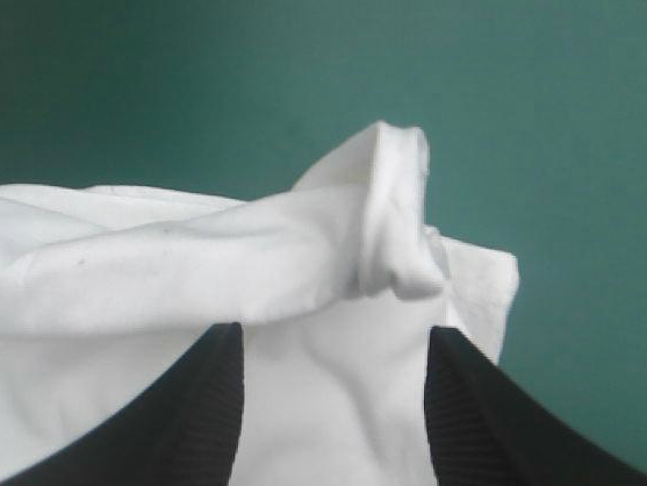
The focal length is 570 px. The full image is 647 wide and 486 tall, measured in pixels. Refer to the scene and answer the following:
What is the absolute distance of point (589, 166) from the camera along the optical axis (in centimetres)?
22.1

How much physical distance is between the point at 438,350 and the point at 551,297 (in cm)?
13.1

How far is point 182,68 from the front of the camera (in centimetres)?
22.6

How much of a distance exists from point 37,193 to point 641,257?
235 millimetres

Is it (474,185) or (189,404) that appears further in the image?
(474,185)

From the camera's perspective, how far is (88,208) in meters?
0.227

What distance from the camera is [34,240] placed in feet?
0.701

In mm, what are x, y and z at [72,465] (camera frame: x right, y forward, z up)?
(-30, 71, -27)

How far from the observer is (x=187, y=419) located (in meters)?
0.084

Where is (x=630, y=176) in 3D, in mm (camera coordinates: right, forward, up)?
(118, 220, 26)

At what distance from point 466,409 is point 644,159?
17.1 centimetres

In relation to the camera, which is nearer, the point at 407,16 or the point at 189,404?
the point at 189,404

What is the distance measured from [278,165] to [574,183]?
0.377 ft

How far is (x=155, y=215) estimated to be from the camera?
0.745 feet

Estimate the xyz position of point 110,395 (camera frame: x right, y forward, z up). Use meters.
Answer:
(-0.080, 0.223, -0.058)

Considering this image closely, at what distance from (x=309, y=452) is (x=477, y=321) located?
8.2 centimetres

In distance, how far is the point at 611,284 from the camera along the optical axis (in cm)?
22.2

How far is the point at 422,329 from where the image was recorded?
0.723ft

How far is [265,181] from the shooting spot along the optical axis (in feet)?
0.741

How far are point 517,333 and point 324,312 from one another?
75mm

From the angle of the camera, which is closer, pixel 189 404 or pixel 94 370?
pixel 189 404
